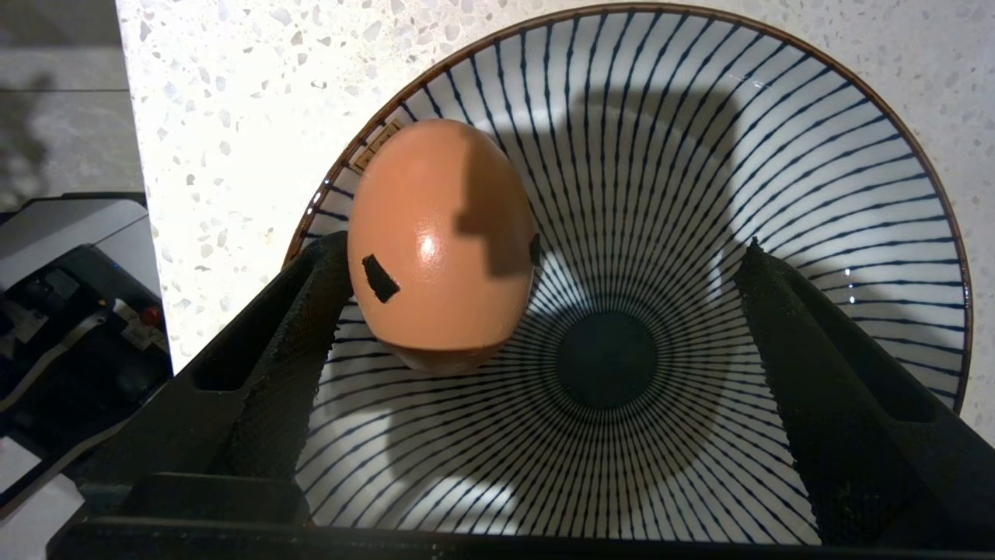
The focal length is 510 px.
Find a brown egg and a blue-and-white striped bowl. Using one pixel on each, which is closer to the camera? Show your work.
Brown egg: at (444, 239), depth ≈ 8.8 cm
Blue-and-white striped bowl: at (689, 133), depth ≈ 11.9 cm
Comparison: 8.8 < 11.9
Answer: brown egg
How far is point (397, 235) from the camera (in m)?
0.088
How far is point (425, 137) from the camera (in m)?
0.090
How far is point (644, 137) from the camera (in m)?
0.121
